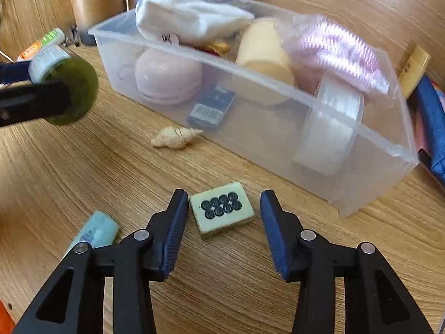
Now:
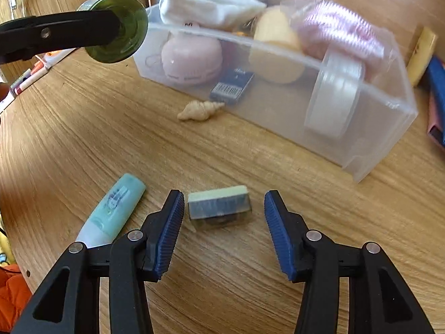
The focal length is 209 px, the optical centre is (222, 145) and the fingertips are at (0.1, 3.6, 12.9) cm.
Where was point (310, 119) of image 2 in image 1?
[300, 155]
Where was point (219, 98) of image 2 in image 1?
[197, 122]
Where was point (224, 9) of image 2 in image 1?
[207, 20]
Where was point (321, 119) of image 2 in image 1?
[312, 156]
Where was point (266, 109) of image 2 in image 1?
[249, 136]
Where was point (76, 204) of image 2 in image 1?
[47, 238]
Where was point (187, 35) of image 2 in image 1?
[166, 50]
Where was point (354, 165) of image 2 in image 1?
[343, 201]
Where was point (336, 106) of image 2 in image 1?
[329, 145]
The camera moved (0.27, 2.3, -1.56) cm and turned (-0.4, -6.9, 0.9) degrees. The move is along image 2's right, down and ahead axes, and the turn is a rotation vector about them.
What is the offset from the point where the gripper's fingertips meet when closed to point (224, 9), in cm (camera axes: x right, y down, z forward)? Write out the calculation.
In image 1: (207, 20)
Lens distortion: too large to triangulate
Depth by eye ≈ 17.6 cm
Right of the camera ≈ 0.2 cm
Down from the camera ≈ -13.5 cm
From the fingertips = (right, down, depth) − fingertips = (0.2, -13.5, 17.6) − (0.1, 3.6, 12.9) = (0.1, -17.1, 4.7) cm
Would the fingertips close on that exact spot? no
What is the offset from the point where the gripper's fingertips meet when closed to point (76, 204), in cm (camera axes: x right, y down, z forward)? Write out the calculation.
In image 1: (47, 238)
Lens distortion: too large to triangulate
Depth by eye ≈ 13.3 cm
Right of the camera ≈ -11.8 cm
Down from the camera ≈ 4.8 cm
From the fingertips = (right, down, depth) − fingertips = (-11.8, 4.8, 13.3) − (0.1, 3.6, 12.9) = (-11.9, 1.2, 0.4) cm
Would the fingertips close on that exact spot? no
